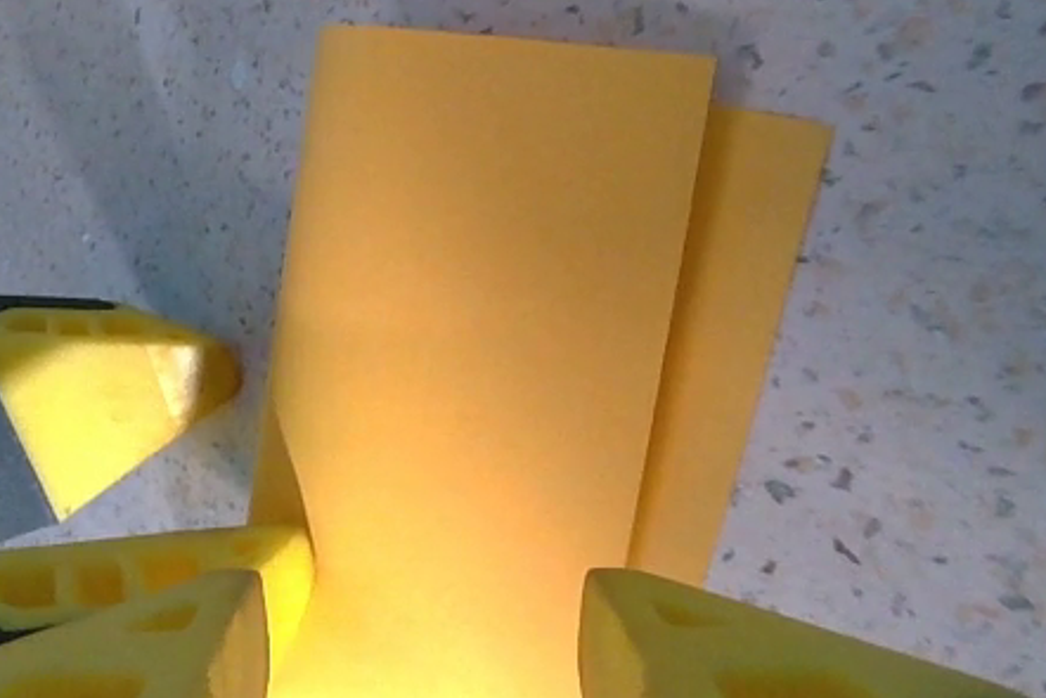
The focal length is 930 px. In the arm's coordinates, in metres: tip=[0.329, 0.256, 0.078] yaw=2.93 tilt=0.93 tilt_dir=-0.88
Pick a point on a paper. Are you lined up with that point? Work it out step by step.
Paper: pixel (491, 225)
Where the gripper would land if lowered vertically: (753, 516)
Offset right in the image ≈ -0.039 m
Offset up in the image ≈ 0.046 m
Image right, in the arm's axes = (cos(yaw), sin(yaw)) = (cos(2.93), sin(2.93)) = (-0.978, 0.210)
Image up, in the arm's axes = (-sin(yaw), cos(yaw)) = (-0.210, -0.978)
Move = offset right * image right + offset up * image up = -0.039 * (-0.978, 0.210) + 0.046 * (-0.210, -0.978) = (0.028, -0.053) m
Target = tip + move = (0.329, 0.256) + (0.028, -0.053) = (0.357, 0.203) m
Length of the move = sqrt(0.028^2 + (-0.053)^2) = 0.060 m
Lined up (within 0.02 m)? 0.060 >= 0.02, so no
